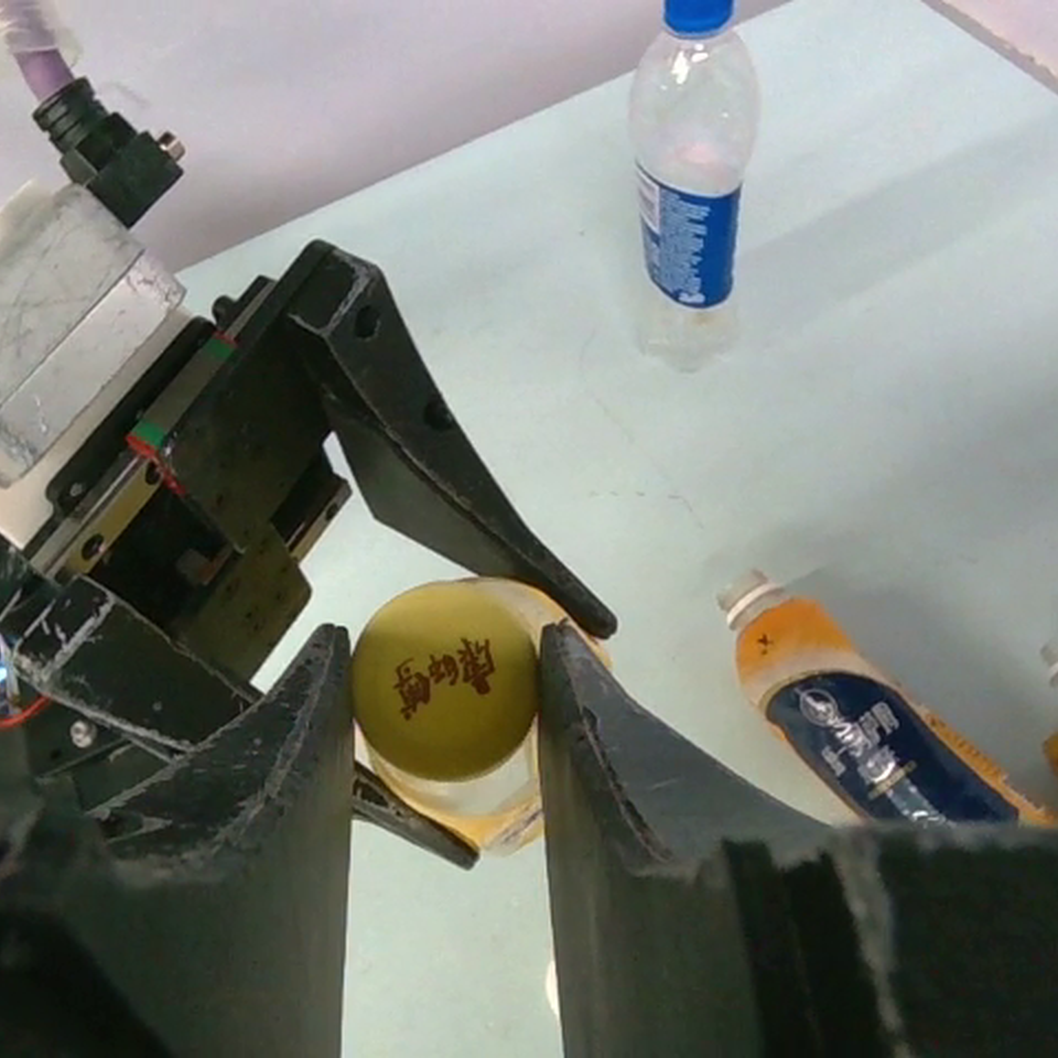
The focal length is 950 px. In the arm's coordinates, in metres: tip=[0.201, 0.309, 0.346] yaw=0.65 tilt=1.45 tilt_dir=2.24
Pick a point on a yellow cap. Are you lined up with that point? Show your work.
Yellow cap: at (441, 673)
Going straight down, the gripper lands at: (448, 644)
Gap right in the picture ~ 0.002 m
Gap up in the picture ~ -0.011 m
Picture right, in the arm's axes = (cos(yaw), sin(yaw)) = (cos(0.65), sin(0.65)) = (0.796, 0.605)
Picture up, in the arm's axes = (-sin(yaw), cos(yaw)) = (-0.605, 0.796)
Move = gap right * picture right + gap up * picture up = 0.002 * (0.796, 0.605) + (-0.011) * (-0.605, 0.796) = (0.008, -0.008) m
New position = tip + move = (0.201, 0.309) + (0.008, -0.008) = (0.209, 0.301) m
Length of the move = sqrt(0.008**2 + (-0.008)**2) = 0.011 m
Lined up (within 0.02 m)? 0.011 < 0.02, so yes
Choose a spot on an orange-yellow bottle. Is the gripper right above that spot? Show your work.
Orange-yellow bottle: at (876, 748)
Going straight down, the gripper lands at: (448, 644)
Gap right in the picture ~ 0.127 m
Gap up in the picture ~ 0.071 m (as if seen from straight overhead; perspective puts the point's pixel below the landing spot)
Picture right, in the arm's axes = (cos(yaw), sin(yaw)) = (cos(0.65), sin(0.65)) = (0.796, 0.605)
Picture up, in the arm's axes = (-sin(yaw), cos(yaw)) = (-0.605, 0.796)
Move = gap right * picture right + gap up * picture up = 0.127 * (0.796, 0.605) + 0.071 * (-0.605, 0.796) = (0.058, 0.133) m
New position = tip + move = (0.201, 0.309) + (0.058, 0.133) = (0.259, 0.442) m
Length of the move = sqrt(0.058**2 + 0.133**2) = 0.145 m
Lined up (within 0.02 m)? 0.145 >= 0.02, so no
